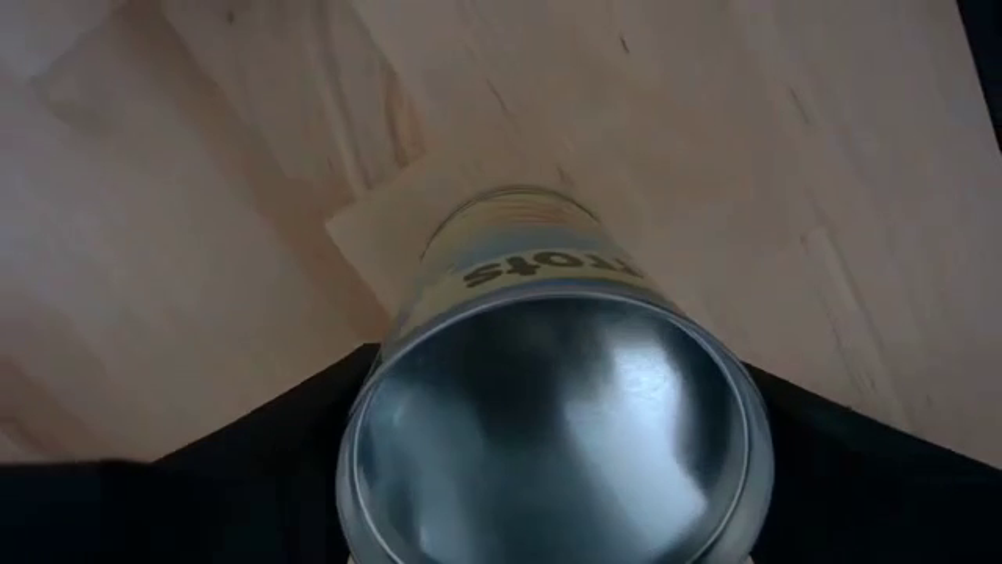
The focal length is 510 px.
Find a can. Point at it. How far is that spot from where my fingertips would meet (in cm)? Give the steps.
Where the fingertips would meet: at (551, 375), depth ≈ 11.0 cm
Can: at (555, 441), depth ≈ 7.5 cm
Forward = object depth - fingertip depth = 7.5 - 11.0 = -3.5 cm
Right of the fingertips ≈ -0.3 cm
Down from the fingertips ≈ 0.4 cm
Total distance = √(forward² + right² + down²) = √((-3.5)² + (-0.3)² + 0.4²) = 3.5 cm
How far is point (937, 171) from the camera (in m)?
0.163
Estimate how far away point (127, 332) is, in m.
0.170
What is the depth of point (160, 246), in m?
0.161
